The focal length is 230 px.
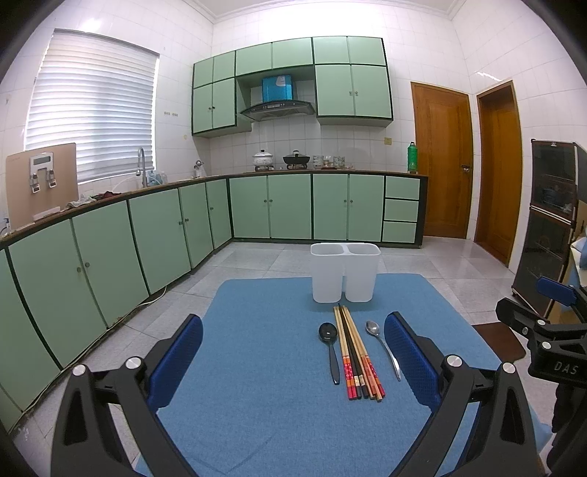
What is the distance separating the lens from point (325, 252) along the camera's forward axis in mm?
511

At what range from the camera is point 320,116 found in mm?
1980

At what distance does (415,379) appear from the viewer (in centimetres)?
7.1

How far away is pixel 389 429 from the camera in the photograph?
20.1cm

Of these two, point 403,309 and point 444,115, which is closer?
point 403,309

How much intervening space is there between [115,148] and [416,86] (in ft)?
10.823

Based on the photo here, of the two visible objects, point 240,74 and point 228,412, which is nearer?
point 228,412

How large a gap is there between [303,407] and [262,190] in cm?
223.7

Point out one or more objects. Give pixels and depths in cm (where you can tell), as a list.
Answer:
- black spoon (330, 347): 36.2 cm
- metal spoon (383, 345)
- white two-compartment holder (344, 272): 47.9 cm
- blue table mat (257, 367): 32.7 cm

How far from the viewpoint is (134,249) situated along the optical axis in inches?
46.86

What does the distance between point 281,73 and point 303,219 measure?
68.03 inches

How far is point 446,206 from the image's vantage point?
2369 mm

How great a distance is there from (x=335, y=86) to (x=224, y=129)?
1359 mm

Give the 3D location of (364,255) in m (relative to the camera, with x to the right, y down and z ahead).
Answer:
(0.146, 0.012, 0.446)

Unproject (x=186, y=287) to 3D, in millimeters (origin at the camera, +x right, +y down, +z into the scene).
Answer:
(-811, 287, 1569)

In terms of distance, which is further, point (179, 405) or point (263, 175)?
point (263, 175)

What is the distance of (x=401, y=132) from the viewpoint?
86.77 inches

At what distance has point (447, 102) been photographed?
187.1cm
